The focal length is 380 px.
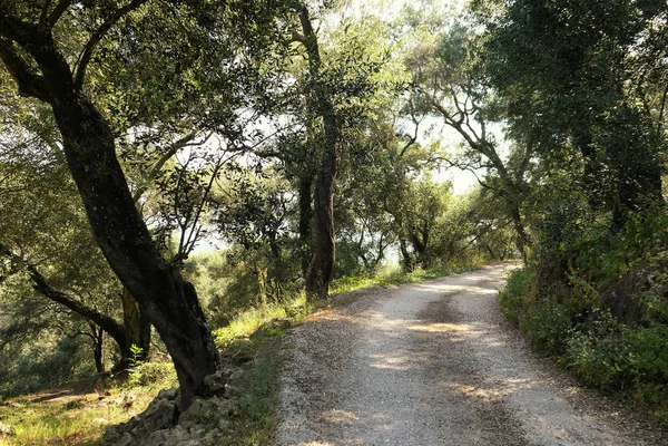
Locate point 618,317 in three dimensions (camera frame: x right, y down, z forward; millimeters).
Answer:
(4713, 1559, 6316)

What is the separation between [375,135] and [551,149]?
11.6m

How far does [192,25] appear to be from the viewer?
6039mm

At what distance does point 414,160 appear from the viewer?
25.9 meters

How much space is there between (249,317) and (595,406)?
8319 mm

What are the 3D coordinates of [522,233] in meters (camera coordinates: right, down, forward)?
(10.09, 0.57, 20.39)

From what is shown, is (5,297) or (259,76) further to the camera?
(5,297)

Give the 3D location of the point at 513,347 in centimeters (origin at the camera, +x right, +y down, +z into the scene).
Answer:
(365, 252, 775)

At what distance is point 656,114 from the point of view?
10.9 metres

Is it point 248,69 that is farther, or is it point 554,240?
point 554,240

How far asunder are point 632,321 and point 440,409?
333 cm

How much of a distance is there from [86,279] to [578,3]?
17.5 metres

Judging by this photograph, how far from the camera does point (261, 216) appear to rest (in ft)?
18.0

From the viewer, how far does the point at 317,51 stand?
11.0m

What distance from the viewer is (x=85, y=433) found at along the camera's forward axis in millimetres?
7199

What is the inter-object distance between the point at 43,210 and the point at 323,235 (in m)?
7.73

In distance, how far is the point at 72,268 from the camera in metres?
13.1

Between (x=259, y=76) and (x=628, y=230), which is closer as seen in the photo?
(x=259, y=76)

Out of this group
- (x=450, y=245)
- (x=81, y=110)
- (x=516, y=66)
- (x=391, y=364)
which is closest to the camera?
(x=81, y=110)

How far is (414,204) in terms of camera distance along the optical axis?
80.3 ft

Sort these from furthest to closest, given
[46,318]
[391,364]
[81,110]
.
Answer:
[46,318]
[391,364]
[81,110]

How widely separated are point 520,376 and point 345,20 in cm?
1019

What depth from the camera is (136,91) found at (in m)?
4.94
